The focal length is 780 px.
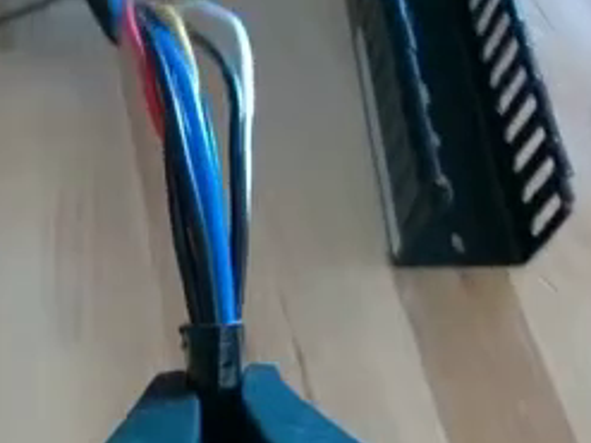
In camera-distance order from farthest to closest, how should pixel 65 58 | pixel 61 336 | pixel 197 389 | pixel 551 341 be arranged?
pixel 65 58 > pixel 551 341 > pixel 61 336 > pixel 197 389

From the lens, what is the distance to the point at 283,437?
81 millimetres

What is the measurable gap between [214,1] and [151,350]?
0.174 m

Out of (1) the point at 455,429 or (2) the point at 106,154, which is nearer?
(1) the point at 455,429

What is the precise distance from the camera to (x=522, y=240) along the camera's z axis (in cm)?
31.5

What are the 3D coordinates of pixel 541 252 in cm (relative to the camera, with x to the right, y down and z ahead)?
(9.1, 1.3, 31.8)

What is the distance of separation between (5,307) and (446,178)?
0.586 ft

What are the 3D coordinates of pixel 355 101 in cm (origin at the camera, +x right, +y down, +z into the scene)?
(2.3, -5.0, 34.4)

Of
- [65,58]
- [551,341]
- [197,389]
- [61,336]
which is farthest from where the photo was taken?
[65,58]

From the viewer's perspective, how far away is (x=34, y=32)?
340mm

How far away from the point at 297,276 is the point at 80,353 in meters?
0.086

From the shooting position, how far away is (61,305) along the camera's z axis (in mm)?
274

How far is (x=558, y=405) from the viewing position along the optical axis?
0.286 metres

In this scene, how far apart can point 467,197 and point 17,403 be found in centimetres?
18.9

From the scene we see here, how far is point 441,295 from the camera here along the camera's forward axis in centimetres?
30.1

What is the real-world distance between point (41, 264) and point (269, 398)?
211mm

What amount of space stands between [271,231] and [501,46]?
12.0 cm

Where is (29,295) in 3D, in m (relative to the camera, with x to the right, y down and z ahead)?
(-0.098, 0.027, 0.274)

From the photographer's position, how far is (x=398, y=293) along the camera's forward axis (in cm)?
29.9

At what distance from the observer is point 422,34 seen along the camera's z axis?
36.6 cm

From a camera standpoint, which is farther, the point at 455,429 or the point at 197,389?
the point at 455,429

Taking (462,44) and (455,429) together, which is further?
(462,44)

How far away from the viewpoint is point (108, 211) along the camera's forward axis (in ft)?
0.976
